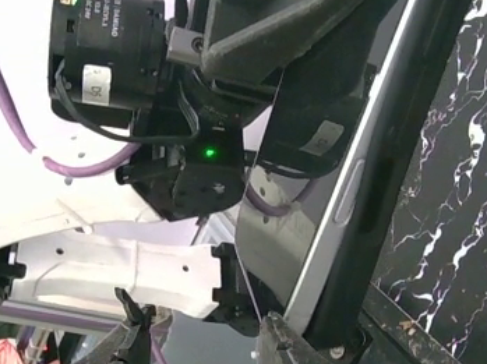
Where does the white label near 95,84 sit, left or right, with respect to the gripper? left
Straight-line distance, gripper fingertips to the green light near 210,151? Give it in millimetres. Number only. 174
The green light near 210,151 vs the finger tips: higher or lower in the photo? higher
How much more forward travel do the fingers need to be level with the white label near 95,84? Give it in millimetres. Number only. 149
